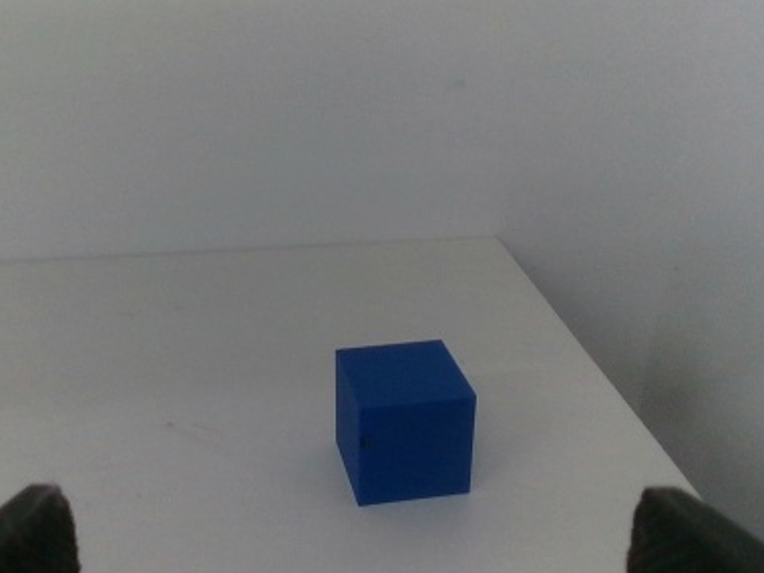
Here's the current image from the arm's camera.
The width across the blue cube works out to 62 millimeters.
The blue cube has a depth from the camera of 386 millimeters.
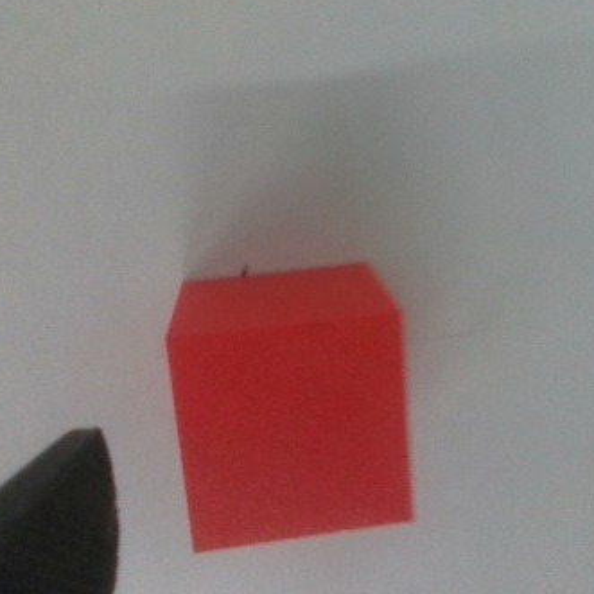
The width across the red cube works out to 46 millimeters.
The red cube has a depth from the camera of 160 millimeters.
